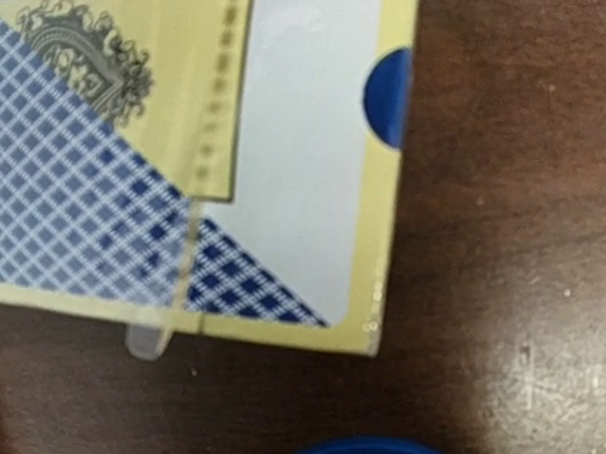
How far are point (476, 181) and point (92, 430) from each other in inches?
3.60

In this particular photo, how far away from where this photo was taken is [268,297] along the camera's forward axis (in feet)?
0.20

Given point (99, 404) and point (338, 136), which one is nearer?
point (338, 136)

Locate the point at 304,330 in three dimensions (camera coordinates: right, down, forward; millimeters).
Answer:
(0, 13, 60)

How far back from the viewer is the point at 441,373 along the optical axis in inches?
3.12

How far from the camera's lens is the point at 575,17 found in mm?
67

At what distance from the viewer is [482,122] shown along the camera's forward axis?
0.237ft

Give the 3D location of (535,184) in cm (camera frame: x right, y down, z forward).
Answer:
(3.8, -0.8, 7.2)

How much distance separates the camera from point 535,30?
0.07m

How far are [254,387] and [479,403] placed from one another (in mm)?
41

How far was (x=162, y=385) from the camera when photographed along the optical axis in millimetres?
87

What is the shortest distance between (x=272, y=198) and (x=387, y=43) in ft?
0.07

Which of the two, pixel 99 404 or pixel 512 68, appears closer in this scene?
pixel 512 68

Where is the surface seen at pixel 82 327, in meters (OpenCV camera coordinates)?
(-0.044, 0.019, 0.088)

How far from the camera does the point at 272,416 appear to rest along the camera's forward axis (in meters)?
0.09

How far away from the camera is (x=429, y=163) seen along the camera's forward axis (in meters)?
0.07

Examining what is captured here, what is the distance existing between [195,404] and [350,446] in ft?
0.10

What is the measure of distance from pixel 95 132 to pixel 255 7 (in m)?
0.03

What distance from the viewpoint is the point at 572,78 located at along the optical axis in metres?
0.07

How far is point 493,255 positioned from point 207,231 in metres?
0.05
